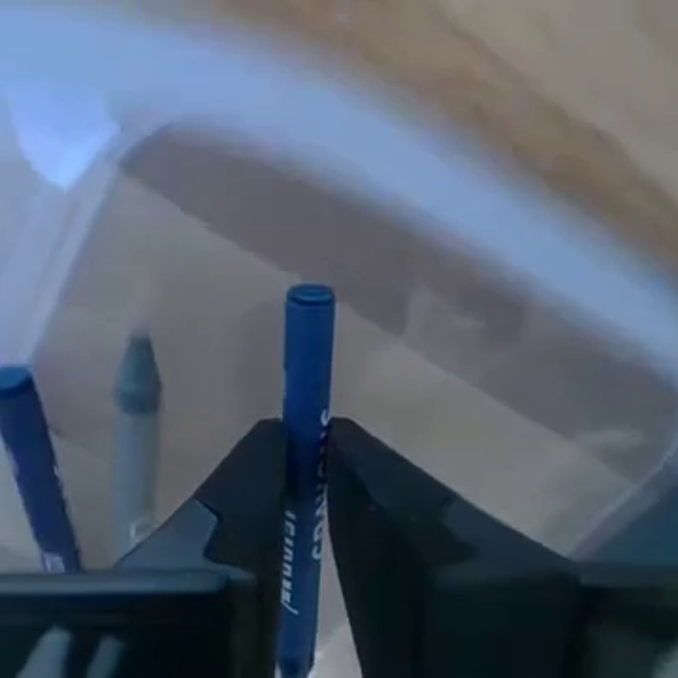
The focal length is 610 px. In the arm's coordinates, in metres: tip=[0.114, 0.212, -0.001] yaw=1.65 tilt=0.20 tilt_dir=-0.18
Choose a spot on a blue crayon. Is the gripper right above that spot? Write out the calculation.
Blue crayon: pixel (306, 407)
Going straight down, the gripper lands at: (309, 413)
Gap right in the image ≈ -0.002 m
Gap up in the image ≈ 0.015 m
Image right, in the arm's axes = (cos(yaw), sin(yaw)) = (cos(1.65), sin(1.65)) = (-0.079, 0.997)
Image up, in the arm's axes = (-sin(yaw), cos(yaw)) = (-0.997, -0.079)
Move = gap right × image right + gap up × image up = -0.002 × (-0.079, 0.997) + 0.015 × (-0.997, -0.079) = (-0.015, -0.003) m
Target = tip + move = (0.114, 0.212) + (-0.015, -0.003) = (0.099, 0.209) m
Distance to move = √((-0.015)² + (-0.003)²) = 0.015 m
Lined up (within 0.02 m)? 0.015 < 0.02, so yes
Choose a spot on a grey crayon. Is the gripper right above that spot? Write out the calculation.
Grey crayon: pixel (132, 424)
Going straight down, the gripper lands at: (309, 413)
Gap right in the image ≈ -0.034 m
Gap up in the image ≈ -0.002 m
Image right, in the arm's axes = (cos(yaw), sin(yaw)) = (cos(1.65), sin(1.65)) = (-0.079, 0.997)
Image up, in the arm's axes = (-sin(yaw), cos(yaw)) = (-0.997, -0.079)
Move = gap right × image right + gap up × image up = -0.034 × (-0.079, 0.997) + (-0.002) × (-0.997, -0.079) = (0.005, -0.034) m
Target = tip + move = (0.114, 0.212) + (0.005, -0.034) = (0.119, 0.178) m
Distance to move = √(0.005² + (-0.034)²) = 0.034 m
Lined up (within 0.02 m)? 0.034 ≥ 0.02, so no
